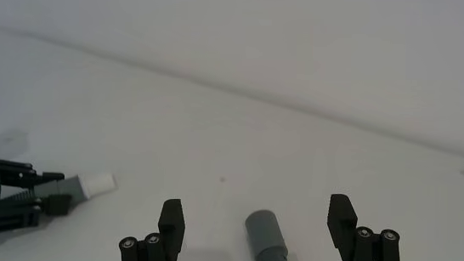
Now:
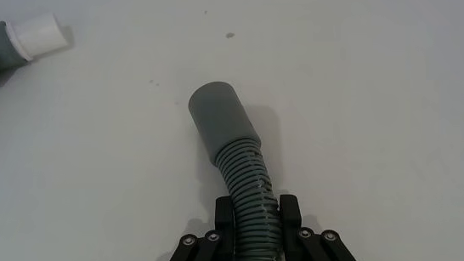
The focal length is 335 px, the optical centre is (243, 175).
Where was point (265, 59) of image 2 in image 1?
[245, 196]
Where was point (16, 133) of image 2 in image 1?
[80, 246]
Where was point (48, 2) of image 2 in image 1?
[100, 160]
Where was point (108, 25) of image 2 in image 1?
[141, 176]
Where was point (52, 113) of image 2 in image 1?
[105, 232]
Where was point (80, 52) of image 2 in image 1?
[123, 192]
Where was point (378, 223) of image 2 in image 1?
out of view
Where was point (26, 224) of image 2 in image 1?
out of view
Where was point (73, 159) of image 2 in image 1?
out of view
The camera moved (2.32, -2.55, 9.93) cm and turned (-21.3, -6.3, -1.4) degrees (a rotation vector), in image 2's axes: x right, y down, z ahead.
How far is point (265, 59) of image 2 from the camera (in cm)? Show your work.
Same point in image 1: (245, 196)
Lens distortion: small
Without the rotation = (245, 196) rotated by (21.3, 6.3, 1.4) degrees = (284, 68)
Parallax in x = 284 - 265 = 19 px
Pixels from centre = 284 - 243 = 41 px
Depth = (focal length * move right - pixels from centre * move ahead) / parallax = (335 * 2.32 - 41 * 9.93) / 19 = (777.2 - 407.13) / 19 = 370.07 / 19 = 19.5 cm
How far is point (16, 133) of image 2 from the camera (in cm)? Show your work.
Same point in image 1: (80, 246)
Lens distortion: small
Without the rotation = (80, 246) rotated by (21.3, 6.3, 1.4) degrees = (124, 116)
Parallax in x = 124 - 16 = 108 px
Pixels from centre = 124 - 243 = -119 px
Depth = (focal length * move right - pixels from centre * move ahead) / parallax = (335 * 2.32 - (-119) * 9.93) / 108 = (777.2 - (-1181.67)) / 108 = 1958.87 / 108 = 18.1 cm
